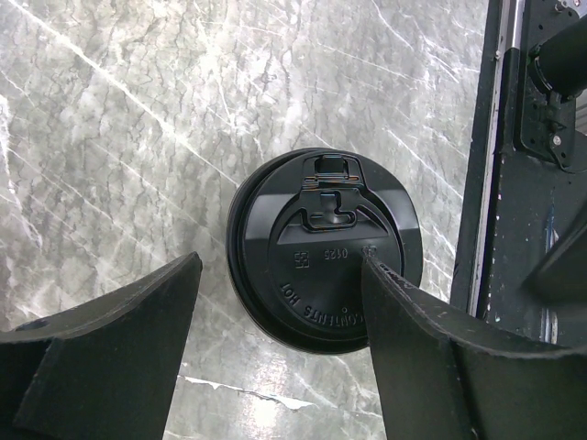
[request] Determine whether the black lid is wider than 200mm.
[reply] No.
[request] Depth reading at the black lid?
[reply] 147mm, roughly.
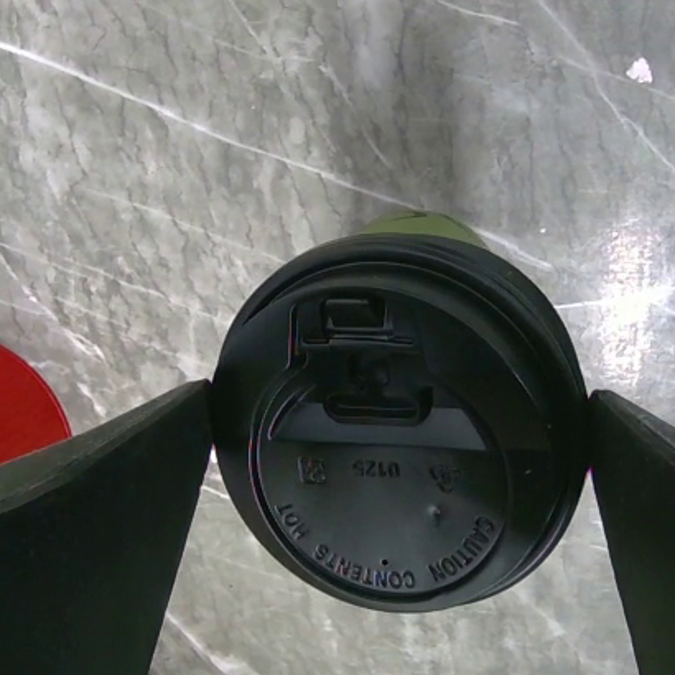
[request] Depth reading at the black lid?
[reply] 135mm, roughly.
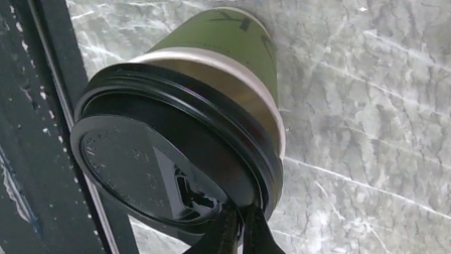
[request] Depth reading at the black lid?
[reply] 129mm, roughly.
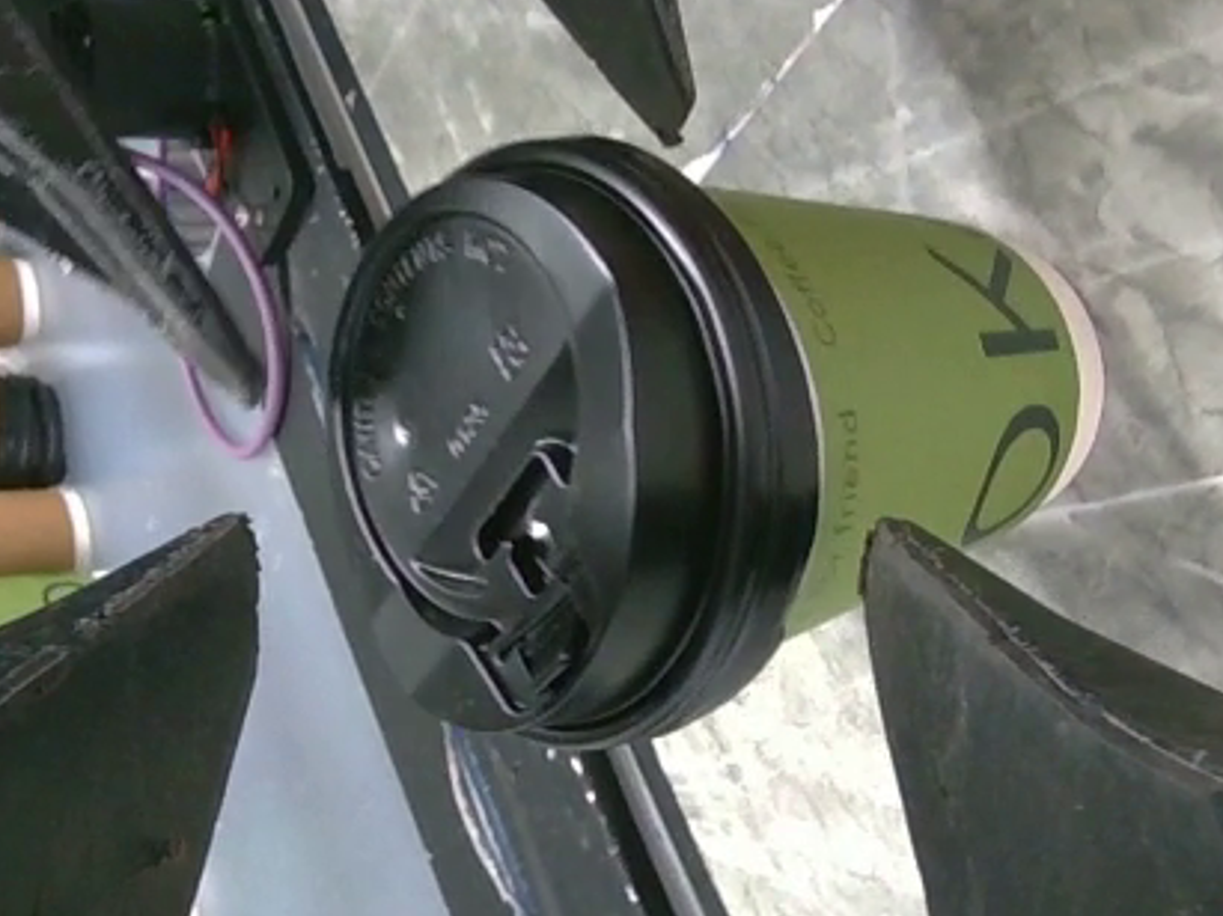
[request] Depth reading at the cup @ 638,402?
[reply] 140mm, roughly.
